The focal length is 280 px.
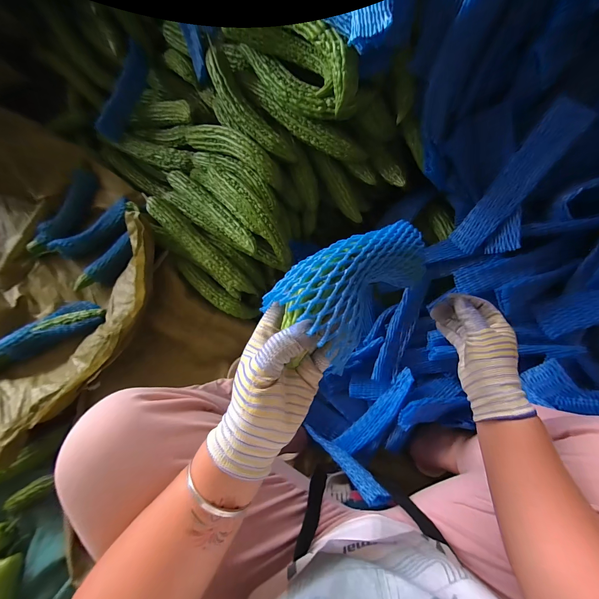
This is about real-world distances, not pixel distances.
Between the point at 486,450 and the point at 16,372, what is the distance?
0.94m

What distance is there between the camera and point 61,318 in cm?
68.2

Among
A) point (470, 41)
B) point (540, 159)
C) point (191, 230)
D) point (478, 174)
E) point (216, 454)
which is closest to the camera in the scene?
point (216, 454)

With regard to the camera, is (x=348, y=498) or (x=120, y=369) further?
(x=120, y=369)

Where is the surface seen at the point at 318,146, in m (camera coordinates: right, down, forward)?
(0.034, -0.279, 0.518)

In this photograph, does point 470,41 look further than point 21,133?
No

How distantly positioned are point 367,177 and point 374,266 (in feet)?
1.11

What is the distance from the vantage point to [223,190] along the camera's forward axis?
52.7 cm

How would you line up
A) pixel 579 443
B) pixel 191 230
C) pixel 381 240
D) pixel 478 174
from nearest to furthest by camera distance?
pixel 381 240 → pixel 579 443 → pixel 478 174 → pixel 191 230

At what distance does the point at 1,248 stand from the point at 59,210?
247 mm

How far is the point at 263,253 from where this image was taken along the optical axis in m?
0.59

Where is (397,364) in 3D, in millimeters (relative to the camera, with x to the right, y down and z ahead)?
(190, 126, 549)

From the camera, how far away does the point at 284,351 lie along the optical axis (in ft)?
0.72

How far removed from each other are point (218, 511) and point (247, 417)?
0.268 feet

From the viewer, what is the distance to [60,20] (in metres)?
0.70

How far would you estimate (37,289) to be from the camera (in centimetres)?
75.2

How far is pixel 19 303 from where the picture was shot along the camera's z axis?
0.72 m

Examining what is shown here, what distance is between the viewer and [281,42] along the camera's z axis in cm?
46.8

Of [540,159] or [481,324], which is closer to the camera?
[481,324]

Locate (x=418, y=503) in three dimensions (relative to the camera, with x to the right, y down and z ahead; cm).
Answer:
(17.1, 29.4, 40.7)

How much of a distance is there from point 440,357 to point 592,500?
252 mm

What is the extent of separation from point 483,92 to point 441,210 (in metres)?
0.20

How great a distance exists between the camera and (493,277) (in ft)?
1.65
